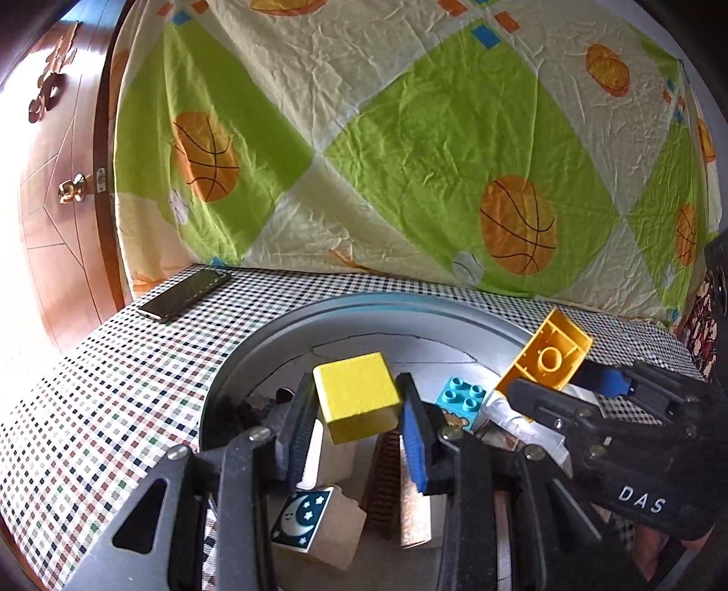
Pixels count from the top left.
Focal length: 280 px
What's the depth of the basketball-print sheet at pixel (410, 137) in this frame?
Looks like 32.3 centimetres.
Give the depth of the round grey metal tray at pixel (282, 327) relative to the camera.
It's roughly 22.1 centimetres from the lens.
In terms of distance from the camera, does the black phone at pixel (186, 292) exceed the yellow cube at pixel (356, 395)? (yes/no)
Yes
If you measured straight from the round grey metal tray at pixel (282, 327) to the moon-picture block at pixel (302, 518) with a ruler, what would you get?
I'd say 15.2 centimetres.
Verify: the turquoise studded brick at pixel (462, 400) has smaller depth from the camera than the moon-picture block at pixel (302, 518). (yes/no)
No
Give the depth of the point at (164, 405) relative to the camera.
19.1 centimetres from the camera.
